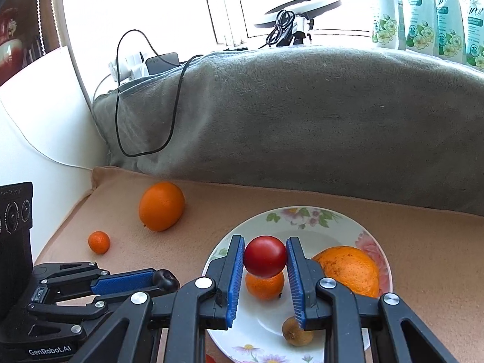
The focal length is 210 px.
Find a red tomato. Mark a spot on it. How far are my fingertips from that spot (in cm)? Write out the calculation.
Where the fingertips would meet: at (264, 247), depth: about 12.9 cm
Red tomato: at (265, 251), depth: about 11.0 cm
Ahead = object depth - fingertip depth = 11.0 - 12.9 = -1.9 cm
Right of the fingertips: about 0.1 cm
Down from the fingertips: about -0.3 cm
Total distance = sqrt(ahead^2 + right^2 + down^2) = sqrt((-1.9)^2 + 0.1^2 + (-0.3)^2) = 1.9 cm
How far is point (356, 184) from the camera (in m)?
0.237
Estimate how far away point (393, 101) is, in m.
0.153
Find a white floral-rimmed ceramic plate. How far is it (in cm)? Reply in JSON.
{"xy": [254, 342], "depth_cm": 14.8}
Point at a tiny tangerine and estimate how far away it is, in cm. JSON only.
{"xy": [98, 241], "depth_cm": 26.2}
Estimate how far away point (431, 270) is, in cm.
16.4
